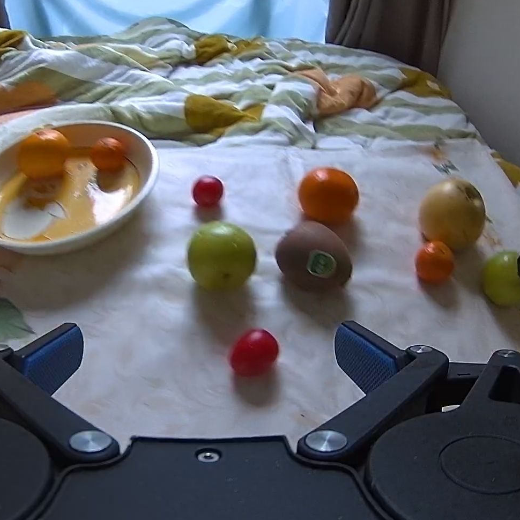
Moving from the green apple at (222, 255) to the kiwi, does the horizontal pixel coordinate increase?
Yes

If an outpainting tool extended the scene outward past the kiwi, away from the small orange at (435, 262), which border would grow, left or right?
Left

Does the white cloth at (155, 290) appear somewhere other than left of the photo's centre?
No

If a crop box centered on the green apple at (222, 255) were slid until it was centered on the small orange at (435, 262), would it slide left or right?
Right

